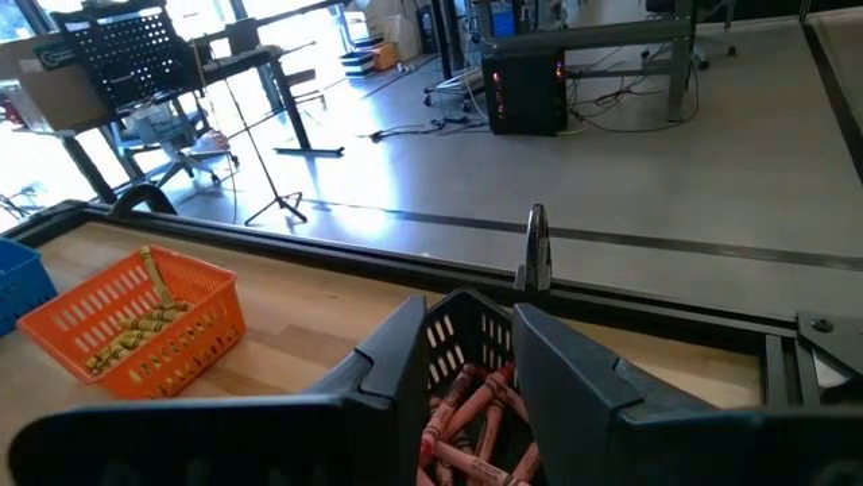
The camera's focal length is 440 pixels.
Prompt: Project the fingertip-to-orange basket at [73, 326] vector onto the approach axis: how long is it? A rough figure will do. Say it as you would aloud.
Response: twenty-two centimetres

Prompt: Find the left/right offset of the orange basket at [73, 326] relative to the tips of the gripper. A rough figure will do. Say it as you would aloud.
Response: left thirty-two centimetres

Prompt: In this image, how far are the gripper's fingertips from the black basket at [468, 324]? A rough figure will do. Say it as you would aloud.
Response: seventeen centimetres

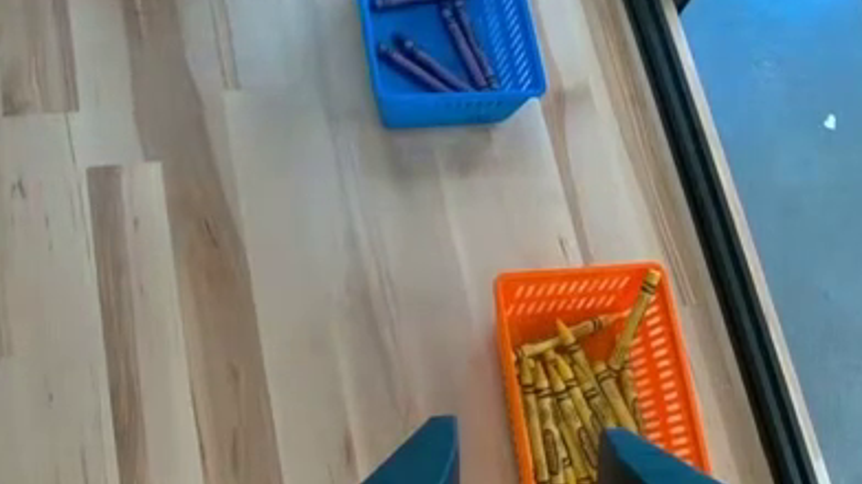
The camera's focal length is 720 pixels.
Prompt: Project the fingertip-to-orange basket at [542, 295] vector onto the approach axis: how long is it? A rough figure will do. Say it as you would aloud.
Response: thirty-three centimetres

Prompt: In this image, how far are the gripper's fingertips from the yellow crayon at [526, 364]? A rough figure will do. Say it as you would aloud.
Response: thirty-five centimetres

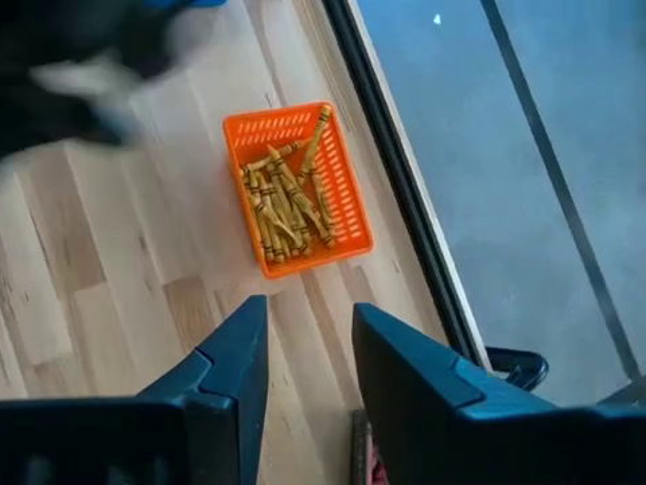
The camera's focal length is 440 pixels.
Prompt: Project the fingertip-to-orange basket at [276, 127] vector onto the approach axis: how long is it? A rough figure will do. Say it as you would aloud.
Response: thirty-five centimetres

